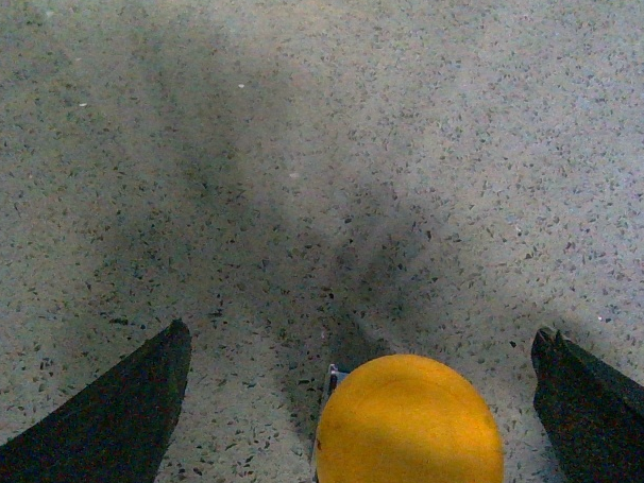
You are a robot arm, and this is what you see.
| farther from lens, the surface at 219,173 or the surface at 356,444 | the surface at 219,173 |
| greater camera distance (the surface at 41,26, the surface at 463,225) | the surface at 41,26 |
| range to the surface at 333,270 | 0.174 metres |
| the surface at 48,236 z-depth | 0.171 metres |
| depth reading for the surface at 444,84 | 0.223 metres |
